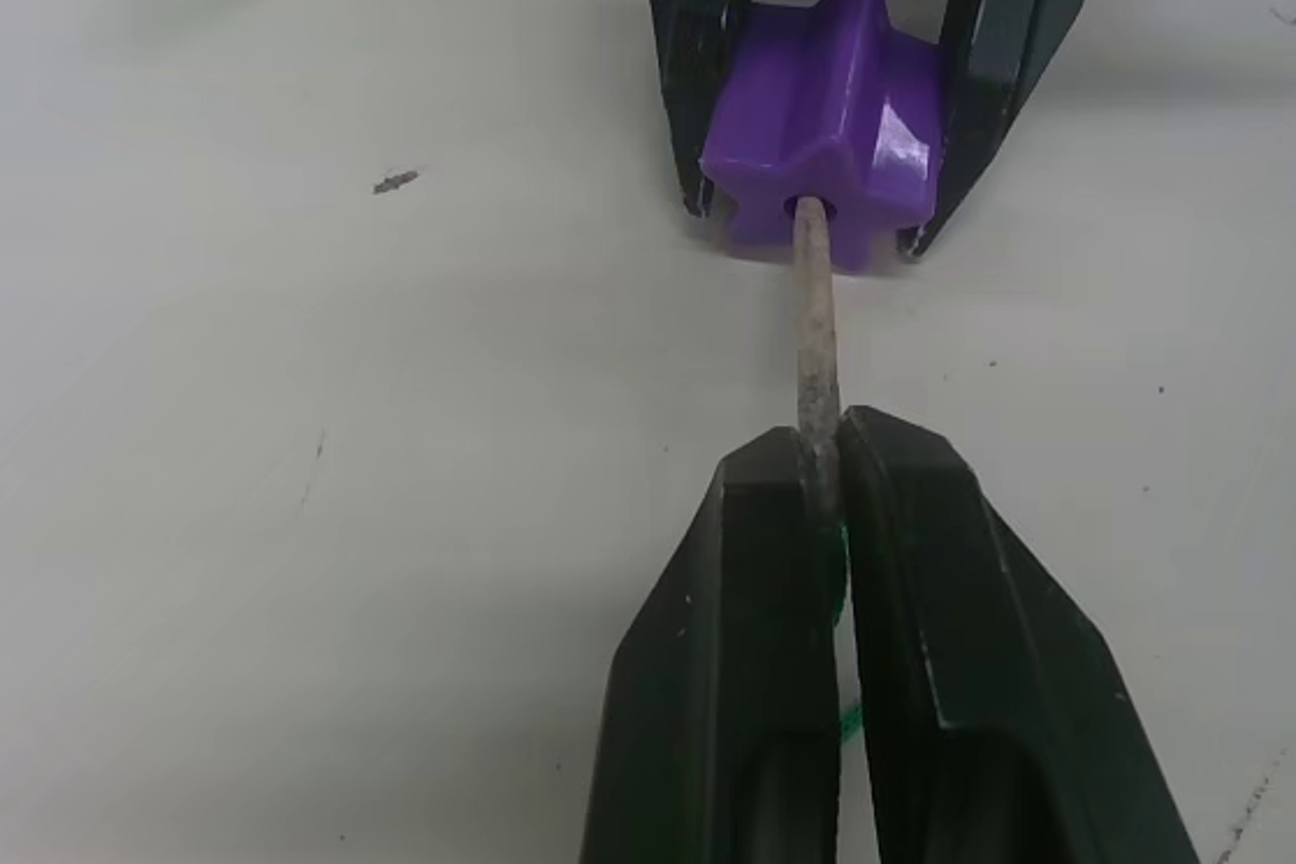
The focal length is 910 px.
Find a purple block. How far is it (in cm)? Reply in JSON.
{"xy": [826, 114], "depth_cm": 12.1}
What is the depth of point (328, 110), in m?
0.16
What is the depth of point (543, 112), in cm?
15.6
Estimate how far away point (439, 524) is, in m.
0.13
